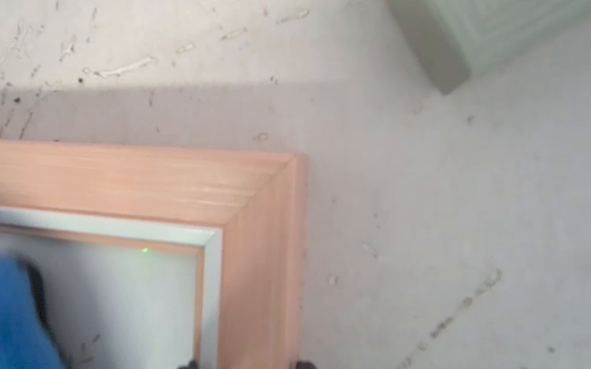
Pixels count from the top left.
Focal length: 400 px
point <412, 278> depth: 4.1 in
point <41, 311> depth from viewpoint: 4.3 in
farther item, point <465, 18> vs point <252, 122>: point <252, 122>
depth to point <170, 333>: 4.1 in
depth to point <234, 30>: 4.2 in
